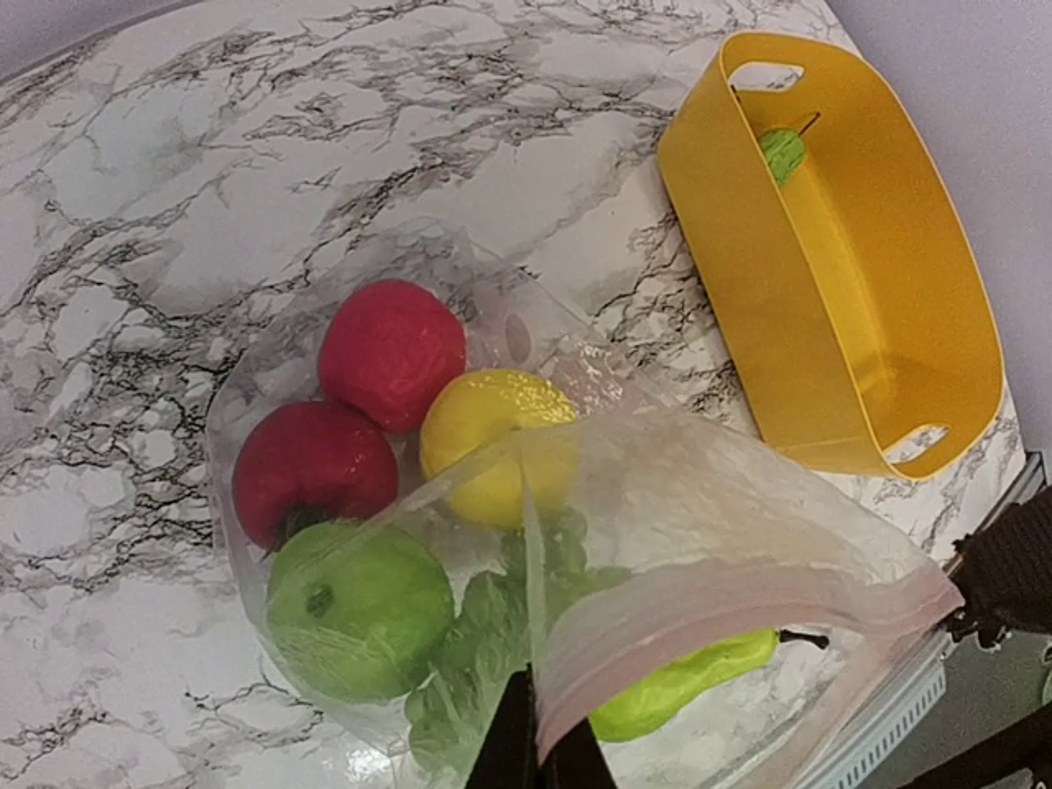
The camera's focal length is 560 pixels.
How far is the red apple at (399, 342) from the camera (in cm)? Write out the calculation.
Real size ≈ 6.4 cm
Endpoints: (360, 409), (429, 293)
Apparent size = √((429 − 360)² + (409 − 293)²) = 135 px
Depth = focal length × real size ÷ apparent size = 560 × 6.4 ÷ 135 = 26.5 cm
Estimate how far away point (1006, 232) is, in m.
0.481
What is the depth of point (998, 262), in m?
0.504
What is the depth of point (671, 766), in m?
0.329
